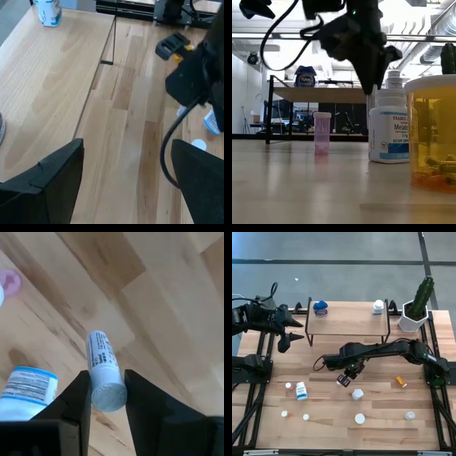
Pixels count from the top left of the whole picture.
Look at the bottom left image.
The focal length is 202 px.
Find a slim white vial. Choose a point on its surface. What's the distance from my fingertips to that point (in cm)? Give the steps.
Where the fingertips would meet: at (108, 378), depth ≈ 10.9 cm
Slim white vial: at (102, 366), depth ≈ 10.4 cm
Ahead = object depth - fingertip depth = 10.4 - 10.9 = -0.5 cm
Right of the fingertips ≈ -0.3 cm
Down from the fingertips ≈ -0.7 cm
Straight-line distance = sqrt(ahead^2 + right^2 + down^2) = sqrt((-0.5)^2 + (-0.3)^2 + (-0.7)^2) = 0.9 cm
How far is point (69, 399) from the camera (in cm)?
7.2
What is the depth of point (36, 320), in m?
0.196
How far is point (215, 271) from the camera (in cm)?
19.2
